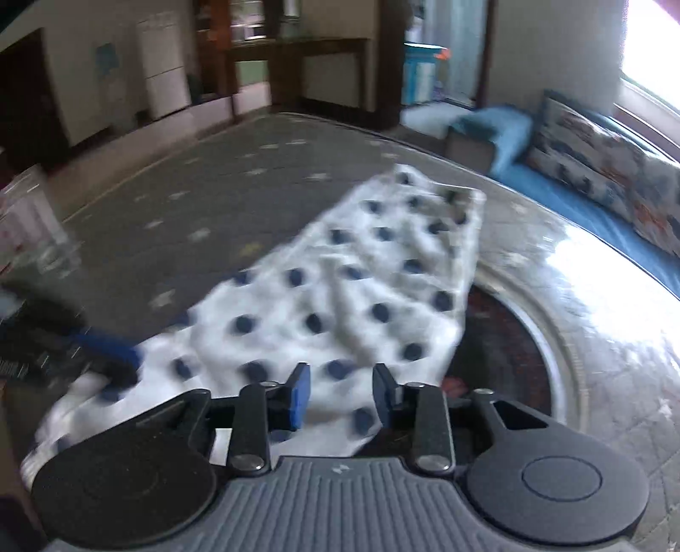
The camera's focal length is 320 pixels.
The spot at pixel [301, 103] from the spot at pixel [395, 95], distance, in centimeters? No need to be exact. I get 91 cm.
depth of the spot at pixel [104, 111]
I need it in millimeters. It's roughly 2501 mm from the lens.
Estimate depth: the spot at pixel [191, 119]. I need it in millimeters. About 2869 mm.
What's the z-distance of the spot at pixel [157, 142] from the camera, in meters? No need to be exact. Roughly 2.57 m from the viewpoint.
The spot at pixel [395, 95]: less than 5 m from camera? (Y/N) Y
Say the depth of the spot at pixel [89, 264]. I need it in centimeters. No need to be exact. The camera is 31 cm from the spot at pixel [89, 264].
